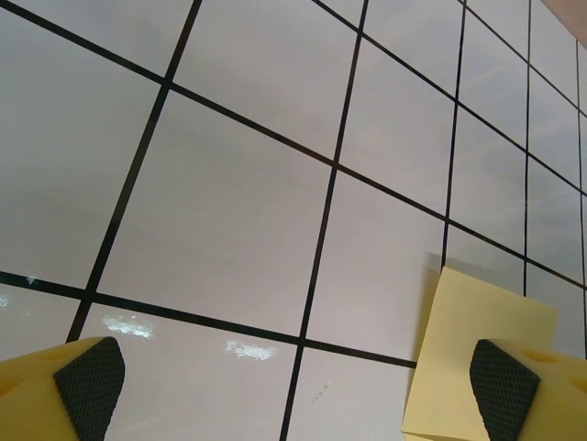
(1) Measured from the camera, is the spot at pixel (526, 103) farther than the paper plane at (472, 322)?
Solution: yes
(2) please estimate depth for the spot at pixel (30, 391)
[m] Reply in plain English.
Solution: In camera coordinates, the spot at pixel (30, 391) has a depth of 0.065 metres.
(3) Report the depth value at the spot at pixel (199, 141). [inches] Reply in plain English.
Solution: From the viewpoint of this photo, the spot at pixel (199, 141) is 6.8 inches away.
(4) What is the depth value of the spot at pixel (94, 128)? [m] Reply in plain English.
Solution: Along the camera's viewing axis, the spot at pixel (94, 128) is 0.151 metres out.
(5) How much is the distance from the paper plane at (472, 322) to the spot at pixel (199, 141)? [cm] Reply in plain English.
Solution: A string stretched from the paper plane at (472, 322) to the spot at pixel (199, 141) would measure 20.3 centimetres.
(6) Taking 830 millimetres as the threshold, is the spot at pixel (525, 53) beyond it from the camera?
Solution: no
